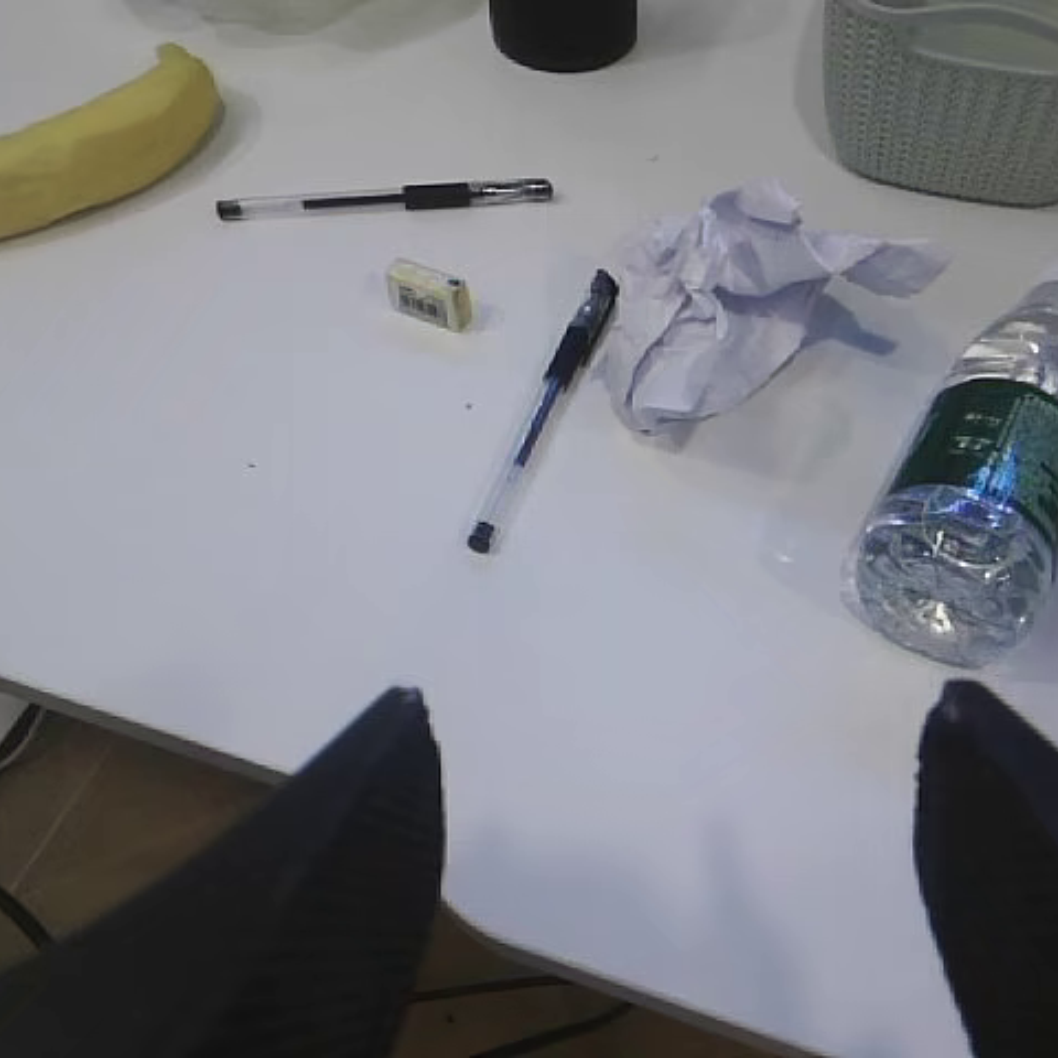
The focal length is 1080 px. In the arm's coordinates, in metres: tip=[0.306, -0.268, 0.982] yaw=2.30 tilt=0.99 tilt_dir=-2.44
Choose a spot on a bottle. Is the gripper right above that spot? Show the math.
Bottle: at (988, 470)
Spot straight below the gripper: (642, 988)
Error right in the picture ≈ 0.109 m
Error up in the picture ≈ 0.141 m
Picture right, in the arm's axes = (cos(yaw), sin(yaw)) = (cos(2.30), sin(2.30)) = (-0.666, 0.746)
Picture up, in the arm's axes = (-sin(yaw), cos(yaw)) = (-0.746, -0.666)
Move = error right · picture right + error up · picture up = 0.109 · (-0.666, 0.746) + 0.141 · (-0.746, -0.666) = (-0.178, -0.013) m
Target = tip + move = (0.306, -0.268) + (-0.178, -0.013) = (0.128, -0.281) m
Distance to move = √((-0.178)² + (-0.013)²) = 0.178 m
Lined up (within 0.02 m)? 0.178 ≥ 0.02, so no
